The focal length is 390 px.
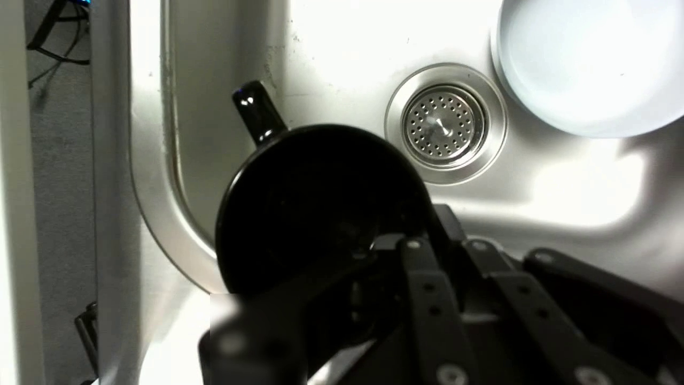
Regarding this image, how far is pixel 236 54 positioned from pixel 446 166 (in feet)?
0.767

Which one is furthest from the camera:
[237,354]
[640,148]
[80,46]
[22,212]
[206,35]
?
[80,46]

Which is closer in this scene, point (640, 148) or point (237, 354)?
point (237, 354)

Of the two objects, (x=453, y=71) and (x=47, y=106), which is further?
(x=47, y=106)

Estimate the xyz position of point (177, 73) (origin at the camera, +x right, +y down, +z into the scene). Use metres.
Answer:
(-0.115, -0.082, 0.269)

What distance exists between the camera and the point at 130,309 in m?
0.360

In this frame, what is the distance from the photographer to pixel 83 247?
1.308 meters

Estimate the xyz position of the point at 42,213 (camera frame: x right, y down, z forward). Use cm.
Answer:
(-99.1, 6.6, 128.6)

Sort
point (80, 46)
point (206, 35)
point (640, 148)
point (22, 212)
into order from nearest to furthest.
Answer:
point (22, 212)
point (206, 35)
point (640, 148)
point (80, 46)

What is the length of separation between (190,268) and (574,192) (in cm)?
36.8

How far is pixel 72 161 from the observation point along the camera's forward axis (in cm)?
124.9

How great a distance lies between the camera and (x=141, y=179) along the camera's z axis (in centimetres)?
26.8

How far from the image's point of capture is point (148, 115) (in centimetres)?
26.1

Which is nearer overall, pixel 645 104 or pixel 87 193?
pixel 645 104

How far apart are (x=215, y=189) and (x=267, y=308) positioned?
23.4 cm

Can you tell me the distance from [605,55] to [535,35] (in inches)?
2.60

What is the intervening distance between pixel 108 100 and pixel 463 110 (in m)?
0.314

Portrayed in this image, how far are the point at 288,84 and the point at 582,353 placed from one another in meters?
0.378

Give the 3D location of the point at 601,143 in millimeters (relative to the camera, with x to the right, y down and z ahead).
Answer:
(254, -50, 390)

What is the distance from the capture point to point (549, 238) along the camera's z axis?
398 millimetres

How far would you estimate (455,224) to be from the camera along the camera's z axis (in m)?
0.147

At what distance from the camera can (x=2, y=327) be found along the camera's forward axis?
0.748 ft

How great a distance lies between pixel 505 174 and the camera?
407mm
